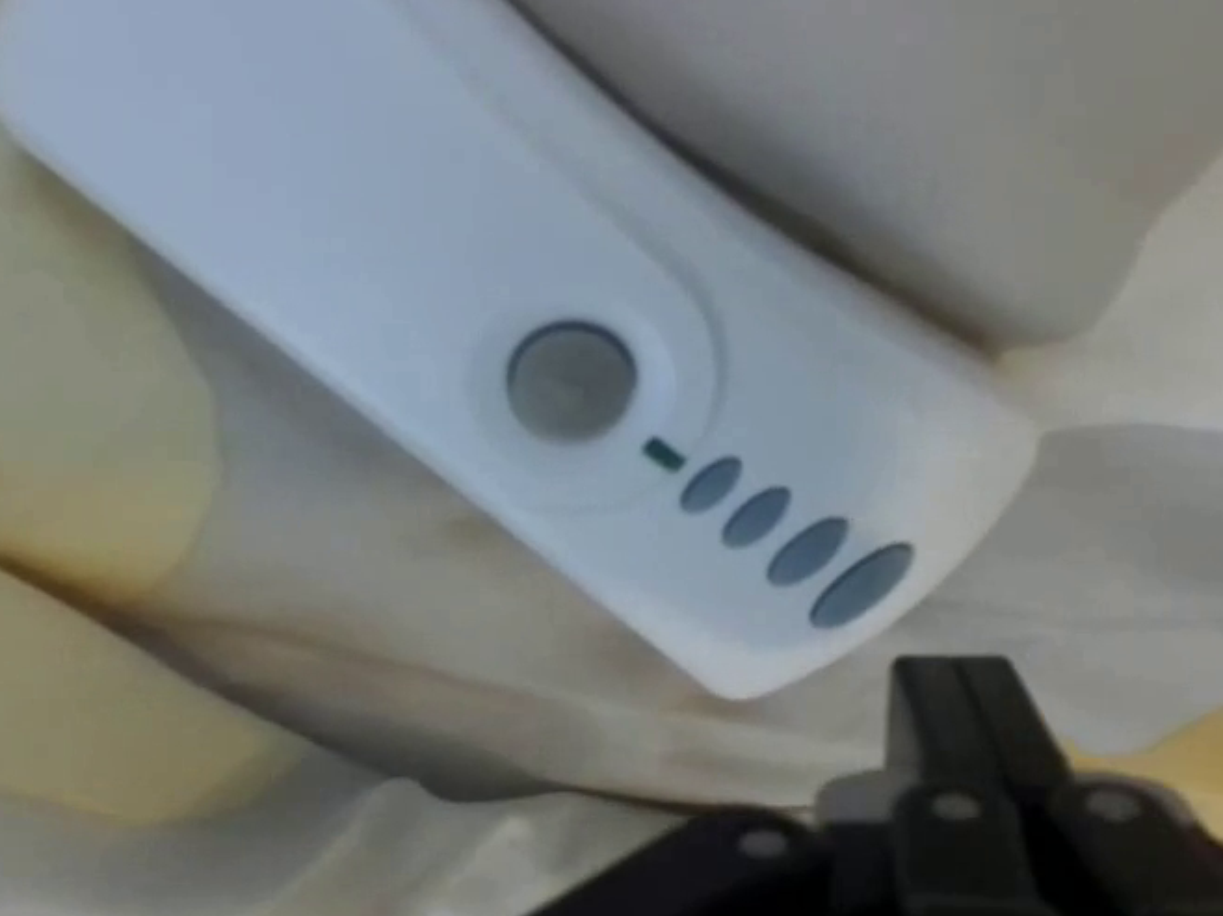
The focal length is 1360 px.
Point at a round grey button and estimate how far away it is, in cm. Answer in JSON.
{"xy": [571, 381], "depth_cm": 15.8}
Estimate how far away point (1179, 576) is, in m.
0.202
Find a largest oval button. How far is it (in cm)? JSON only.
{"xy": [865, 584], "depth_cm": 18.6}
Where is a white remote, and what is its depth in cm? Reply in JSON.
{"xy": [316, 188], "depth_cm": 14.5}
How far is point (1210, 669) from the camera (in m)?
0.212
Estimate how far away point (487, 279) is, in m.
0.150
